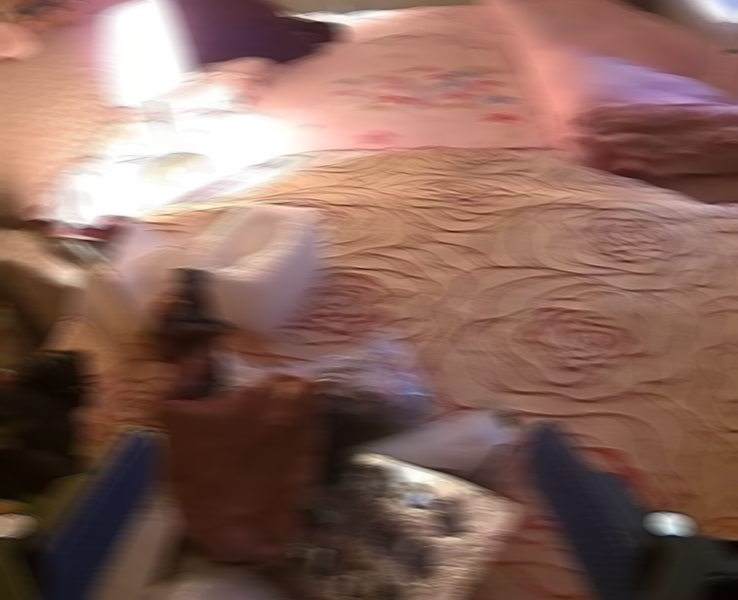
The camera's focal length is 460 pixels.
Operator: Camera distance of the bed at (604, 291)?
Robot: 26.9 cm
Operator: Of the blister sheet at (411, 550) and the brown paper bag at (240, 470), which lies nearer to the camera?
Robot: the blister sheet
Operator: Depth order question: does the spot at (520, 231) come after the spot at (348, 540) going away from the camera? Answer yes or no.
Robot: yes
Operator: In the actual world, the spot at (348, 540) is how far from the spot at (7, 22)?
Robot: 164.8 cm
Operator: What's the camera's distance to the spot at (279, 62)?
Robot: 135.4 cm
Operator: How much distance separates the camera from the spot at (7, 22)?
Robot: 88.8 cm
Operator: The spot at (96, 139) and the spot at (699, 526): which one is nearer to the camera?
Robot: the spot at (699, 526)
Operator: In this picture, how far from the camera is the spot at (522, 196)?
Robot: 35.9 cm
